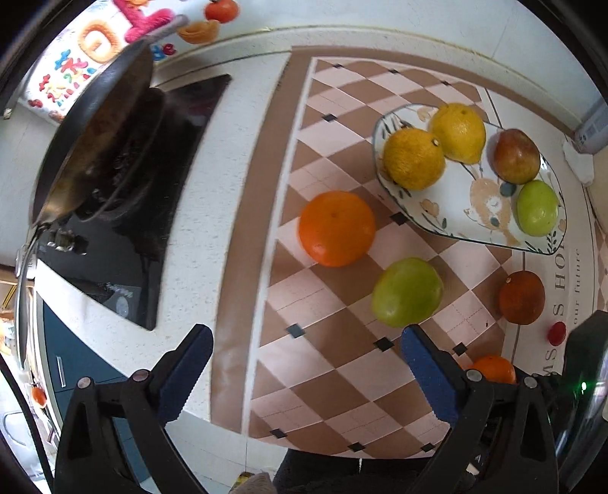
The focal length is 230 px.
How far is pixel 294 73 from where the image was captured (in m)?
0.259

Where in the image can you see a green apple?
(538, 208)

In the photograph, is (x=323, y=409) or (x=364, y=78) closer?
(x=323, y=409)

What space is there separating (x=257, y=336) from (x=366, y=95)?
12.02 inches

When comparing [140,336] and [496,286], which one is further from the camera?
[140,336]

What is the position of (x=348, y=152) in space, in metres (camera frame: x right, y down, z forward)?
(0.045, -0.112, 0.225)

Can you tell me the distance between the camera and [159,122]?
22.0 cm

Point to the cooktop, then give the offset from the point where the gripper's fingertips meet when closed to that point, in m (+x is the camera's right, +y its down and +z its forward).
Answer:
(152,213), offset (-0.197, -0.093, 0.120)

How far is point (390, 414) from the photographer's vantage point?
179 millimetres

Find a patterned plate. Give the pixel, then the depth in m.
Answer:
(448, 213), 0.191 m

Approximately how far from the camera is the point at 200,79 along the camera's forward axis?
29.4 centimetres

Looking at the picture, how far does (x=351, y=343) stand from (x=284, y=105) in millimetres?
284

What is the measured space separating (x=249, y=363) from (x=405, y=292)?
15.9cm

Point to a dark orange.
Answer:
[521, 297]

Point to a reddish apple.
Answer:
[516,156]

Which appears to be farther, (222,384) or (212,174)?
(212,174)

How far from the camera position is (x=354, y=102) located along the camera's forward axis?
0.235 m

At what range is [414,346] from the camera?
95 millimetres

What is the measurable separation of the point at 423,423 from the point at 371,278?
165mm

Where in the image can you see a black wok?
(91, 141)

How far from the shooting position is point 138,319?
9.13 inches

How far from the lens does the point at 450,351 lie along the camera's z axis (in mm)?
179

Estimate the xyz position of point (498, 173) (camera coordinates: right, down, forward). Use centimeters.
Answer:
(21.2, -9.3, 17.9)
